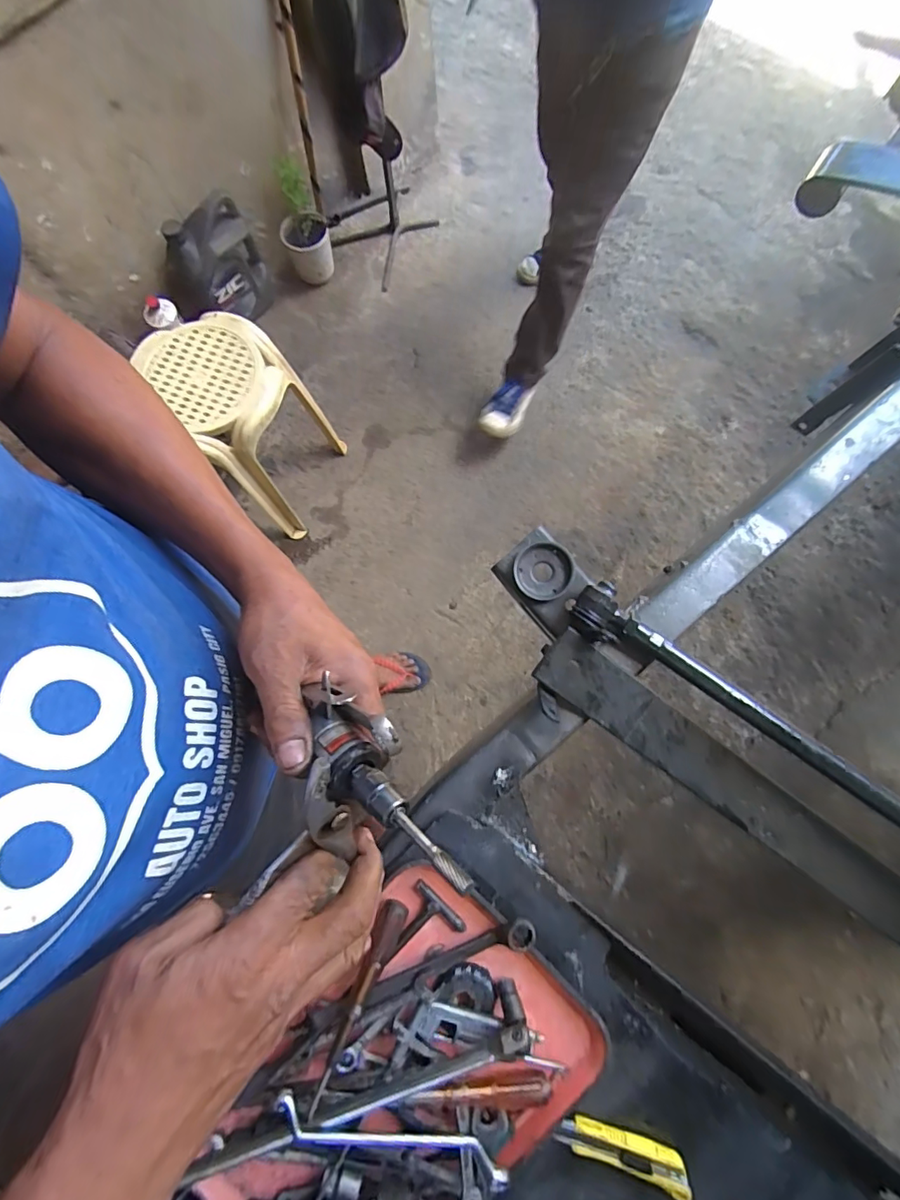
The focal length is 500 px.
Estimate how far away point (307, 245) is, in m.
1.430
